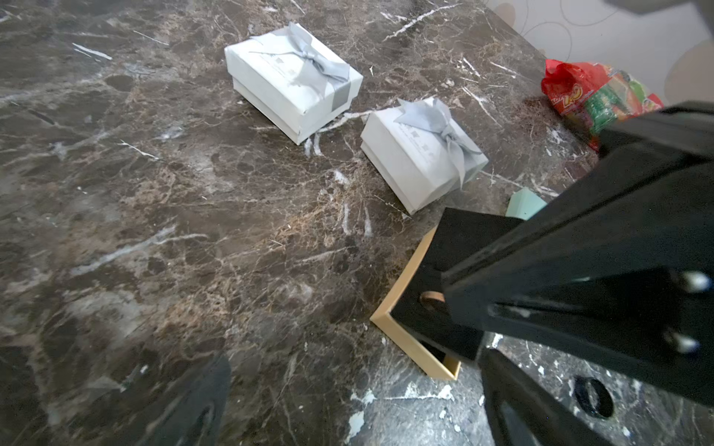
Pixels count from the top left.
Is the gripper to the left of the box at <298, 96> in the image?
[1] Yes
[2] No
Answer: [2] No
Give me the side offset to the red snack packet at <596, 95>, measured from the fingertips.
[1] 12 inches to the left
[2] 12 inches to the right
Answer: [2] 12 inches to the right
The box at <298, 96> — how far ahead of the fingertips along the approach axis?
[1] 5 inches
[2] 3 inches
Answer: [1] 5 inches
